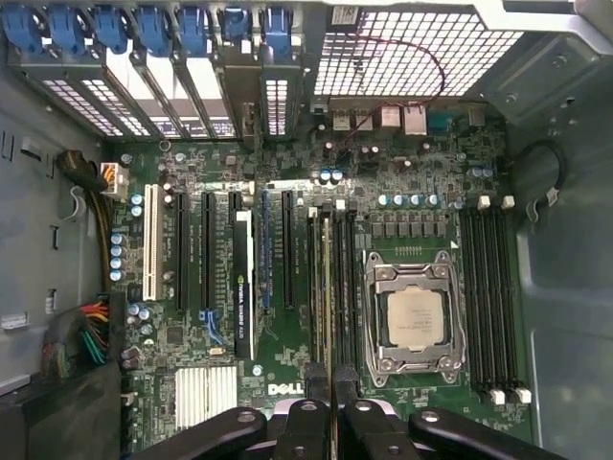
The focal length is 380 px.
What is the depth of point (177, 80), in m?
0.21
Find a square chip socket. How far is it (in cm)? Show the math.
Pixel: (414, 333)
Edge pixels: (410, 263), (416, 371)
Size in pixels = sqrt((416 - 410)**2 + (371 - 263)**2) = 108 px
True size ~ 8.3 cm
Distance = focal length * true size / size in pixels = 380 * 8.3 / 108 = 29.2 cm
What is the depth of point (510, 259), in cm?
30.8
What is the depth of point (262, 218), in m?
0.30
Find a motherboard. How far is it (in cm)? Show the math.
Pixel: (266, 261)
Edge pixels: (127, 300), (516, 276)
Size in pixels = sqrt((516 - 127)**2 + (300 - 276)**2) = 390 px
True size ~ 30.5 cm
Distance = focal length * true size / size in pixels = 380 * 30.5 / 390 = 29.7 cm
